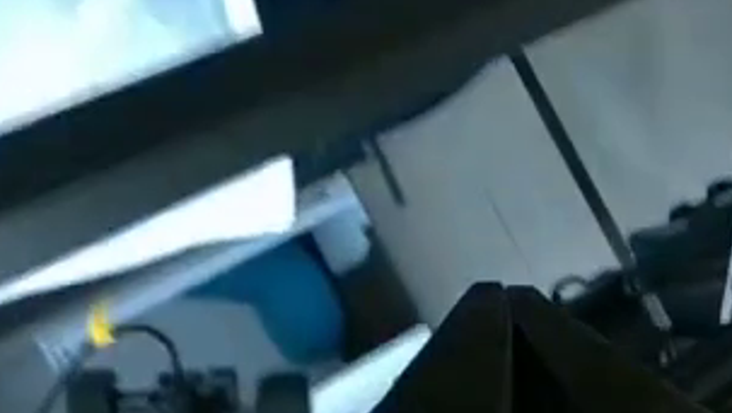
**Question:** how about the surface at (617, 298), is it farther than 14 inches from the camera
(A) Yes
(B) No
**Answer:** A

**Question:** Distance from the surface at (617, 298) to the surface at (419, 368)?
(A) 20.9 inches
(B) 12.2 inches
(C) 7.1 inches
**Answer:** A

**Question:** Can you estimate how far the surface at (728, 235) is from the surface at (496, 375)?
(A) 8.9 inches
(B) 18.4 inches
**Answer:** B

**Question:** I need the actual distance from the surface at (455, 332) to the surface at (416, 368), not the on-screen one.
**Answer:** 0.4 inches

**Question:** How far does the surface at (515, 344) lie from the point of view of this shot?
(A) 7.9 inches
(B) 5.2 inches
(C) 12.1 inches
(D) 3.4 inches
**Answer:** D

